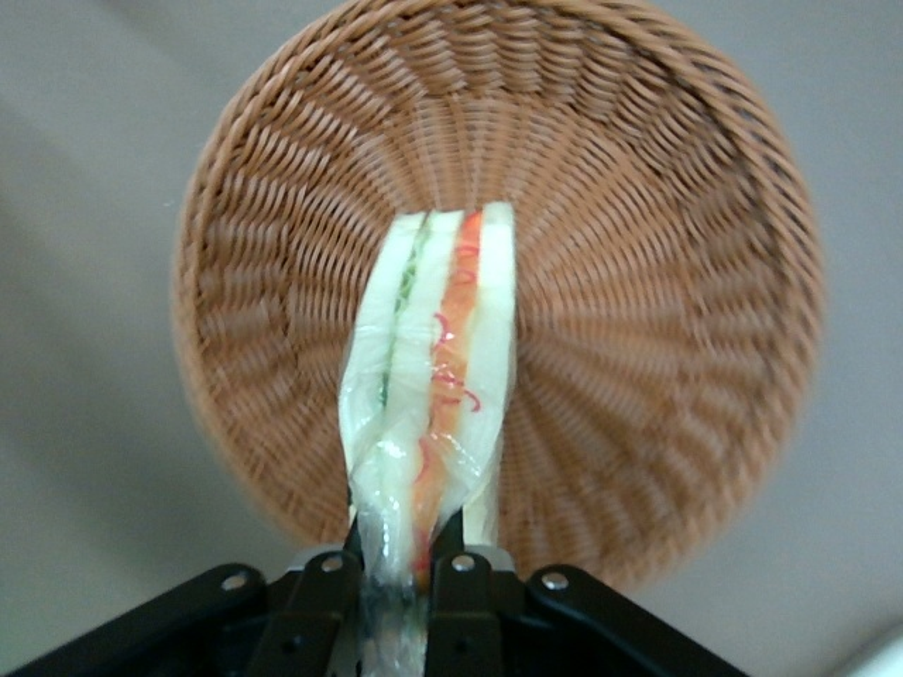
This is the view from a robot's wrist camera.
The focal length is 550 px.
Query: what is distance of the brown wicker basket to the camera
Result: Roughly 26.9 centimetres from the viewpoint.
